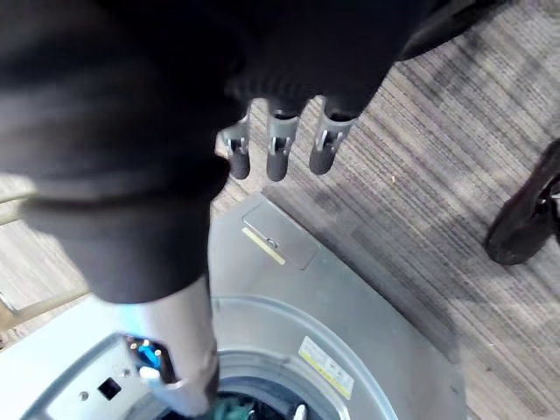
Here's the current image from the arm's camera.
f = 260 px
The distance between the camera and the spot at pixel (x=471, y=292) comes out to 484 mm.
The distance between the camera and the spot at pixel (x=152, y=403) comes out to 281 mm.
The distance between the camera and the spot at pixel (x=458, y=265) comes out to 475 mm.
The distance between the camera and the spot at pixel (x=356, y=114) comes out to 112 mm.
